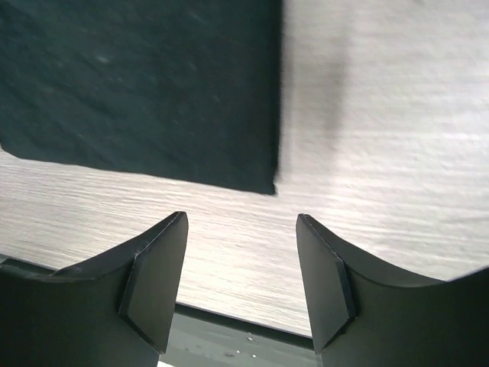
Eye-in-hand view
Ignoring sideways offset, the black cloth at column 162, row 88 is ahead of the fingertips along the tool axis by 9.0 cm.
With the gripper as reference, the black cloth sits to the left.
